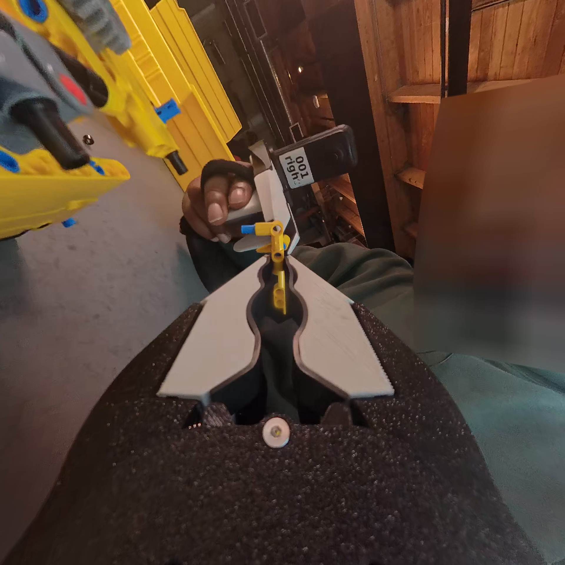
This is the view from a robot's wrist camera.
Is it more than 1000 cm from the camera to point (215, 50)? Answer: no
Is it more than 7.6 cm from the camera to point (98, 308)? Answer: yes
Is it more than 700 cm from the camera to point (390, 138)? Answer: no
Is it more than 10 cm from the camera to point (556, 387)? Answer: yes
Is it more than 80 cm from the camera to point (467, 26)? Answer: yes
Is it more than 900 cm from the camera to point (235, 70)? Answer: no
